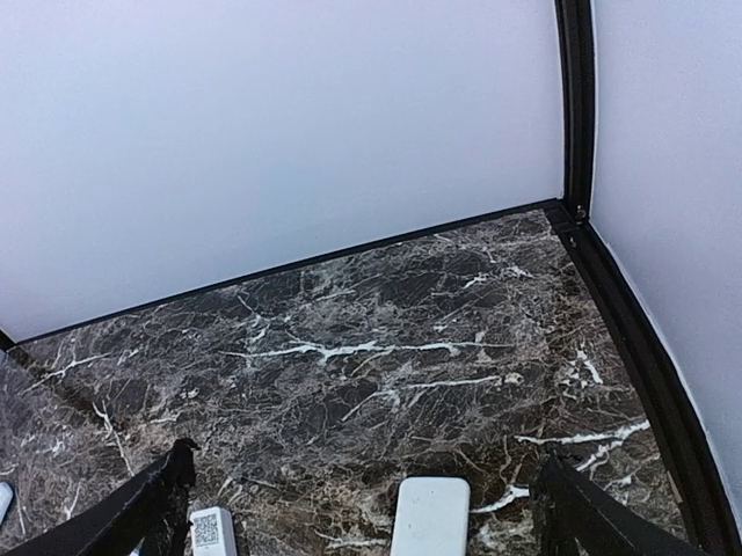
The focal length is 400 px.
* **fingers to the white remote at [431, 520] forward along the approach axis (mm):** 87
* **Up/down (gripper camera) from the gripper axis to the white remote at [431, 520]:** down
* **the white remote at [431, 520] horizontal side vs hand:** right
